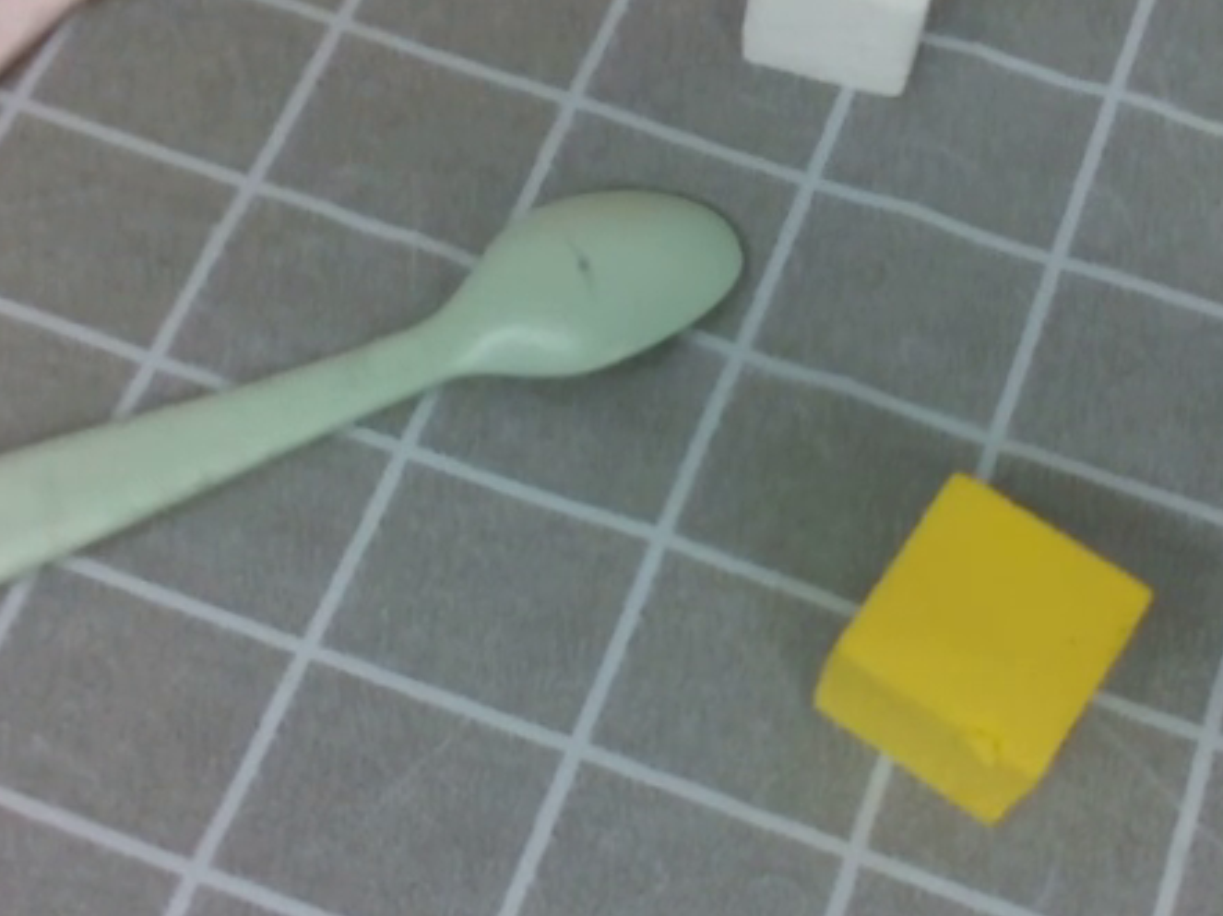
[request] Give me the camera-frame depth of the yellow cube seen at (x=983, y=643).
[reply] The yellow cube seen at (x=983, y=643) sits about 24.7 cm away.
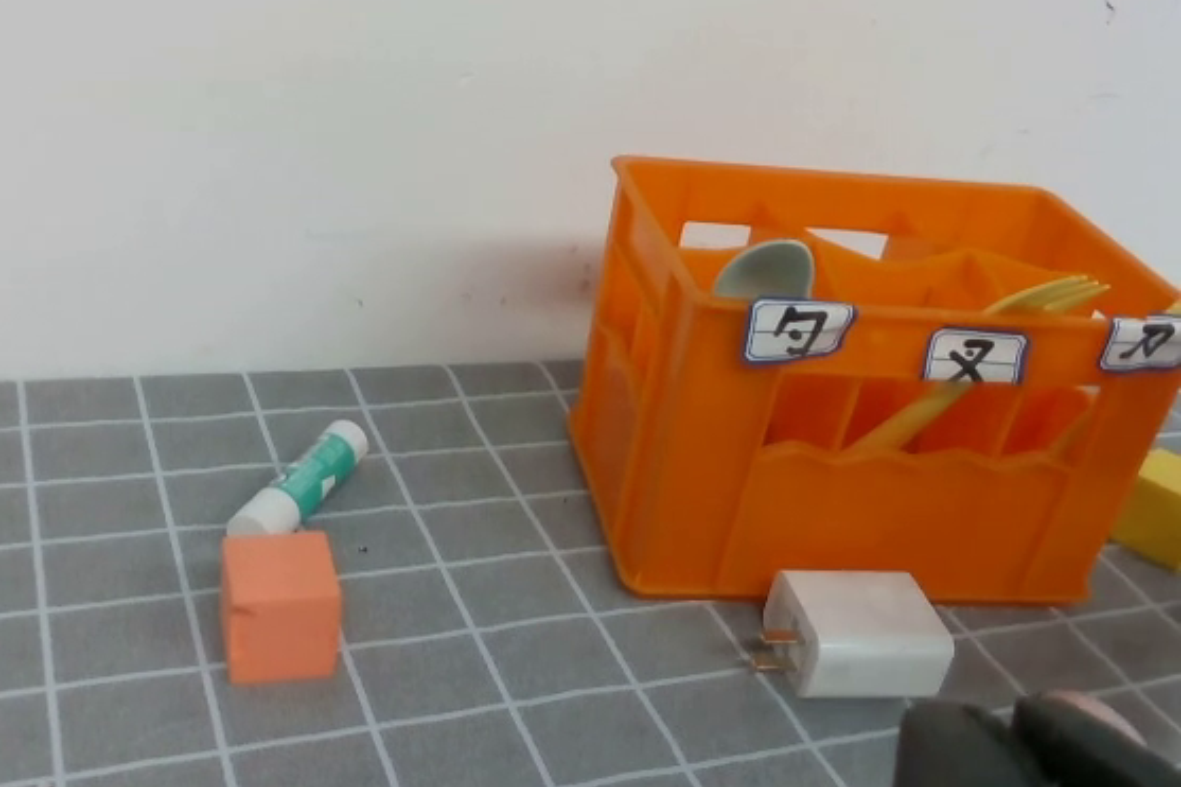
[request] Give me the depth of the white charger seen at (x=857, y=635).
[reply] The white charger seen at (x=857, y=635) sits about 46.1 cm away.
